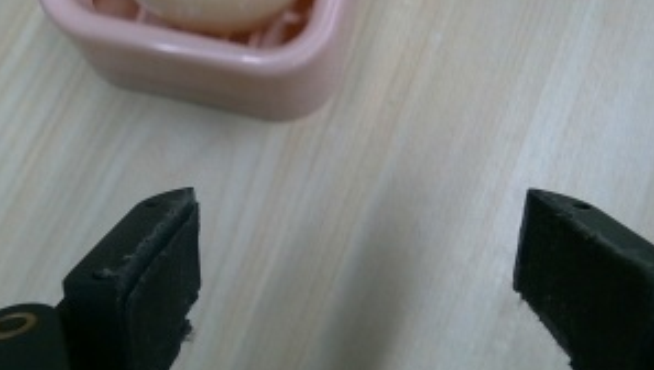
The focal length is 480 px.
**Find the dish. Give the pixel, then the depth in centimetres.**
(210, 58), 13 cm

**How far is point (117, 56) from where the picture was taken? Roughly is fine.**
14 cm

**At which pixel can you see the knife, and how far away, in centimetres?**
no knife visible

